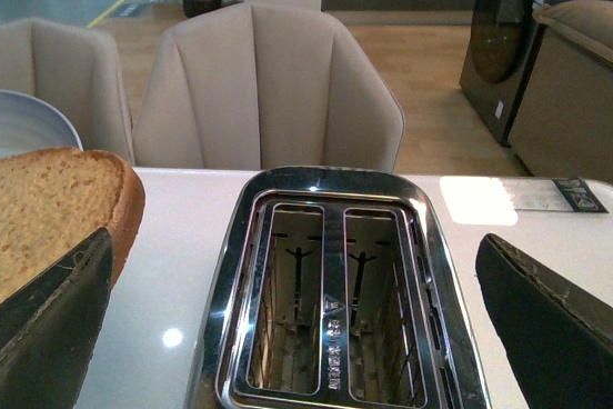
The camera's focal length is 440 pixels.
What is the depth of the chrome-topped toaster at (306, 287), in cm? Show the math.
Actual span ≈ 15.1 cm
Edges: (213, 287), (456, 287)
Span in pixels = 456 − 213 = 243 px
Depth = focal length × actual span / span in pixels = 440 × 15.1 / 243 = 27.3 cm
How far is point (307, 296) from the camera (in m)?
0.40
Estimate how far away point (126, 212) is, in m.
0.18
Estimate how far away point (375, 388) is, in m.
0.36
